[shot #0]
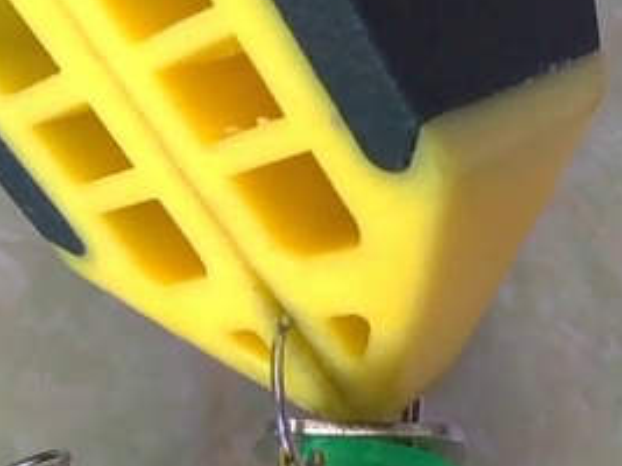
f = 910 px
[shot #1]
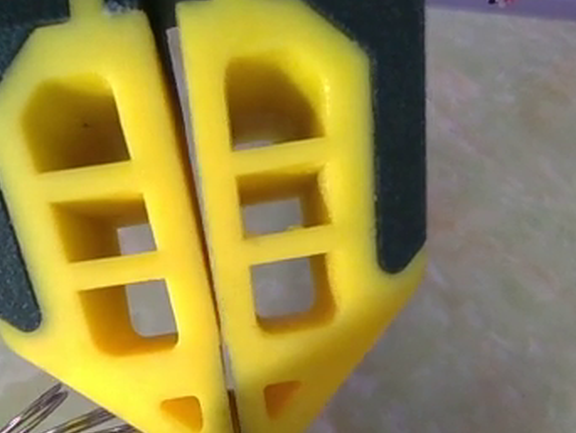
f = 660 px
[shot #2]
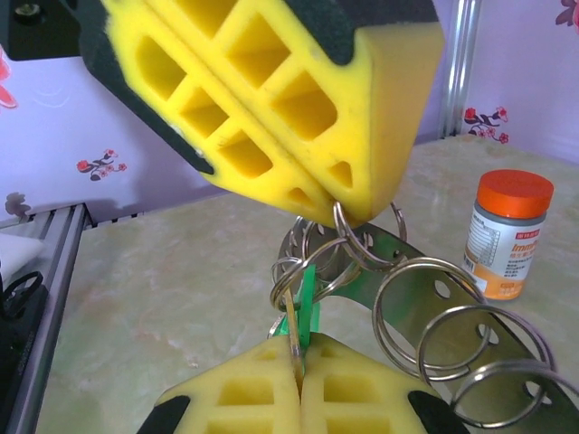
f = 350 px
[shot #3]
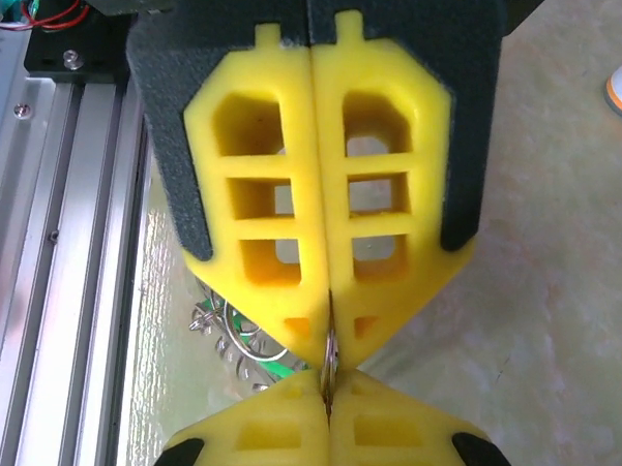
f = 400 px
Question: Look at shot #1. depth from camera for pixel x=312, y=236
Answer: approx. 78 mm

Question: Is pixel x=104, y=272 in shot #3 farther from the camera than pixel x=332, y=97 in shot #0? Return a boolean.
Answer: true

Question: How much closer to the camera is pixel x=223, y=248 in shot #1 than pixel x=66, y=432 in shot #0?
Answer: 184 mm

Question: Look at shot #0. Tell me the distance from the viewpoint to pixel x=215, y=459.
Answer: approx. 271 mm

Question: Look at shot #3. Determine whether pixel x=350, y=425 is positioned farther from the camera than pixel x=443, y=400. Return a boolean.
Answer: false

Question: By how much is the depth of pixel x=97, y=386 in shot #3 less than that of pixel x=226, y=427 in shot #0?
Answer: 50 mm

